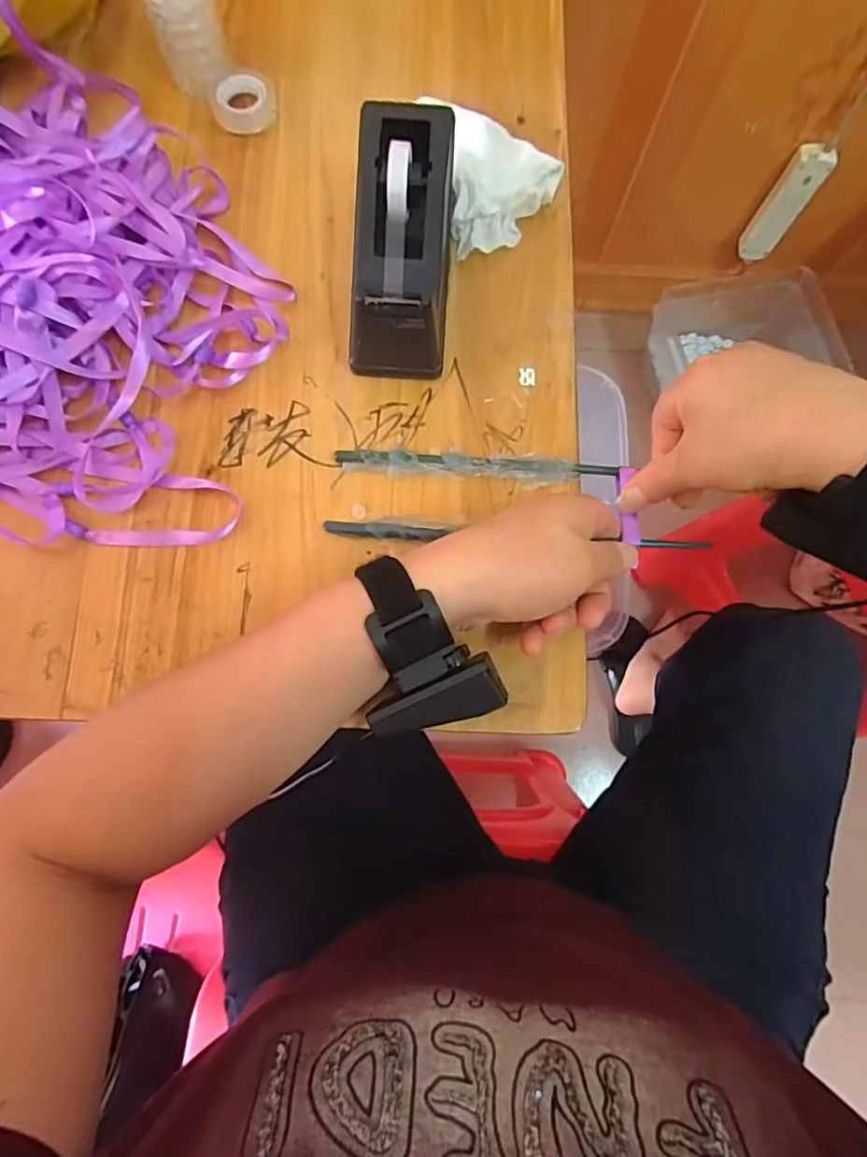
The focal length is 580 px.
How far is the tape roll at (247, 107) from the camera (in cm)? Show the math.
Opposite edges: (210, 103), (276, 103)
True size ≈ 4.8 cm
Size in the image = 276 - 210 = 66 px
Distance = focal length × true size / size in the image = 580 × 4.8 / 66 = 42.2 cm
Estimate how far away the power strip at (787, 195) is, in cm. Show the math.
Opposite edges: (829, 145), (741, 261)
True size ≈ 24.0 cm
Size in the image = √((829 - 741)² + (261 - 145)²) = 146 px
Distance = focal length × true size / size in the image = 580 × 24.0 / 146 = 95.3 cm
